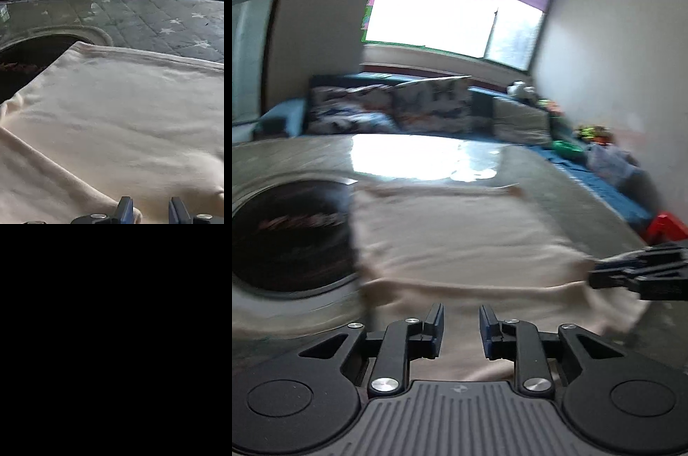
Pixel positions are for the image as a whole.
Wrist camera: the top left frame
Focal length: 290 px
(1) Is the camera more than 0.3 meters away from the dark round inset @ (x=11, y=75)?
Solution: yes
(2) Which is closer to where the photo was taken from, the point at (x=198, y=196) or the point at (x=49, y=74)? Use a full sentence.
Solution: Weighing the point at (x=198, y=196) against the point at (x=49, y=74) for camera distance, the nearer is the point at (x=198, y=196).
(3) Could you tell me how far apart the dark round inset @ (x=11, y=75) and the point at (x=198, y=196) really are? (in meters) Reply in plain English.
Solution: Straight-line distance, the dark round inset @ (x=11, y=75) to the point at (x=198, y=196): 0.339 meters.
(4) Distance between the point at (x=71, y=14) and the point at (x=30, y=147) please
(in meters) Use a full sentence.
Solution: The real-world distance between the point at (x=71, y=14) and the point at (x=30, y=147) is approximately 0.421 meters.
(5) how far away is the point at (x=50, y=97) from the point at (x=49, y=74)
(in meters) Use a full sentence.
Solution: The point at (x=49, y=74) and the point at (x=50, y=97) sit about 0.057 meters from each other.
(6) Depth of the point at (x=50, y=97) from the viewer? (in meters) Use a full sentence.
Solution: The distance from the camera to the point at (x=50, y=97) comes out to 0.340 meters.
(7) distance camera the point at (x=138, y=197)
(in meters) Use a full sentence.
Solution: The depth of the point at (x=138, y=197) is 0.211 meters.
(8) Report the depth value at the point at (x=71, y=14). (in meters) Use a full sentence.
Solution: The image puts the point at (x=71, y=14) at a depth of 0.591 meters.
